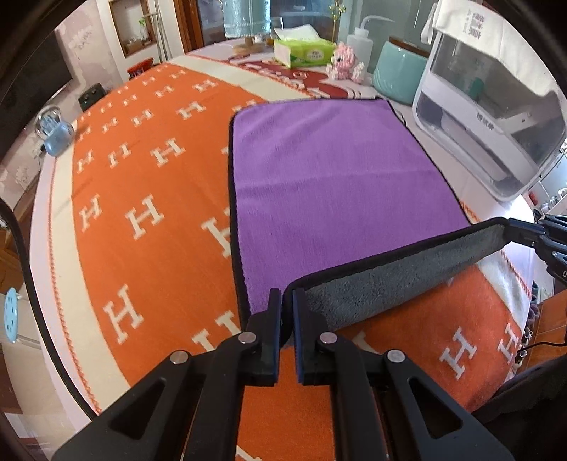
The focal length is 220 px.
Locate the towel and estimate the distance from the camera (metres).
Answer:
(333, 185), 0.228 metres

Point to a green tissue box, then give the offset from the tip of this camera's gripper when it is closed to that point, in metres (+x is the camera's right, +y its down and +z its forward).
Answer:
(305, 53), offset (0.054, -0.466, 0.235)

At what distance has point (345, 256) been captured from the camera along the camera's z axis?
194mm

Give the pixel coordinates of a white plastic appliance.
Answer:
[489, 116]

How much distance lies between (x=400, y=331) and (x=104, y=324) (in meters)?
0.301

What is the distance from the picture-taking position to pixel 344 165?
242mm

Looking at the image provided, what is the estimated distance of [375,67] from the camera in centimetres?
32.4

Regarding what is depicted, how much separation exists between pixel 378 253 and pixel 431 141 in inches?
10.51

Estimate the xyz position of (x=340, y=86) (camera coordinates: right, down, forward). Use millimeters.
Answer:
(119, -315, 354)

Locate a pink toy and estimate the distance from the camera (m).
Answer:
(345,60), 0.324 m

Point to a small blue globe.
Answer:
(53,132)

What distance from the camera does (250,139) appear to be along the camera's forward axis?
262 mm

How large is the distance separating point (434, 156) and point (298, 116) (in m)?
0.228

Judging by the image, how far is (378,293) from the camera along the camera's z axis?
0.426 ft

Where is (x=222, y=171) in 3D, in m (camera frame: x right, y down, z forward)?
(-0.071, -0.081, 0.245)

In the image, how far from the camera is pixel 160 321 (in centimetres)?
17.1

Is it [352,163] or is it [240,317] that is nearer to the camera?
[240,317]

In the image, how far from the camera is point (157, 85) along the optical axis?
39.3cm

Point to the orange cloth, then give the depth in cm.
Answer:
(142, 178), 24.6 cm

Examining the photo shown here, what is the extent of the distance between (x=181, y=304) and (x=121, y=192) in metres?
0.190

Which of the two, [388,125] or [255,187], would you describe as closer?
[255,187]

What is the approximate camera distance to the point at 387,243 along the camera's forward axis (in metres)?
0.199

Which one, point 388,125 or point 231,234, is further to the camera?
point 388,125
